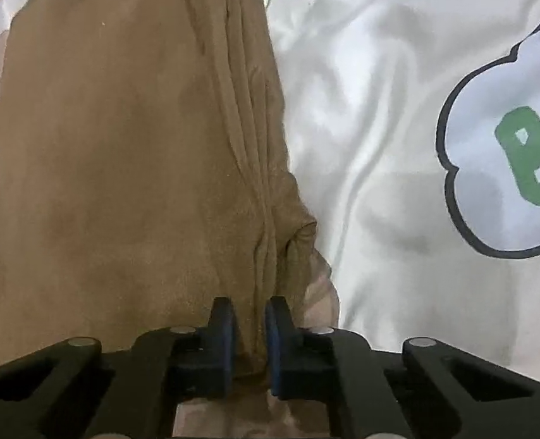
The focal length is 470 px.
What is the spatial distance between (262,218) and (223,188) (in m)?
0.025

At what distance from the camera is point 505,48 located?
17.6 centimetres

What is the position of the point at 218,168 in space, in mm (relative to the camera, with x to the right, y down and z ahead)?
(-22, -22, 202)

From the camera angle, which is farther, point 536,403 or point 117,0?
point 117,0

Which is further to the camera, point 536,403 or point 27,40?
point 27,40

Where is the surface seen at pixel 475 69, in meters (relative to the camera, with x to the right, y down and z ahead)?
(0.089, -0.064, 0.182)

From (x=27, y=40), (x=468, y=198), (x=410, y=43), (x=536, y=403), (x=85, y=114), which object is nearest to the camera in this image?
(x=536, y=403)

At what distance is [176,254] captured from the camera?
0.200 meters

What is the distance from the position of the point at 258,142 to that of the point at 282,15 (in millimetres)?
93

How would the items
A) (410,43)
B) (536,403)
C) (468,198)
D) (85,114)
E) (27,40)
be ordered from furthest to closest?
1. (27,40)
2. (85,114)
3. (410,43)
4. (468,198)
5. (536,403)

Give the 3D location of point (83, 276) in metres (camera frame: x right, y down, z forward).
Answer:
(-0.095, 0.030, 0.227)

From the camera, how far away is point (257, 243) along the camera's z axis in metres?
0.182

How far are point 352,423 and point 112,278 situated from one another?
0.570 feet

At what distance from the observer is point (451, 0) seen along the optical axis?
0.190m

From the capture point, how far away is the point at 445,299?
161mm

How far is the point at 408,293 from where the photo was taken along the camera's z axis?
169 millimetres

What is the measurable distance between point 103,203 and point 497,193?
7.46 inches

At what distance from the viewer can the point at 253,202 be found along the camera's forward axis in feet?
0.619

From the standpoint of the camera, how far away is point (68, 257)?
240mm

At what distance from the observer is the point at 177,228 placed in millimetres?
205

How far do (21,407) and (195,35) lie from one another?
216mm

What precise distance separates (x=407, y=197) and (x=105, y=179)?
6.17 inches

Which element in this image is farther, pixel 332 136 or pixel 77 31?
pixel 77 31
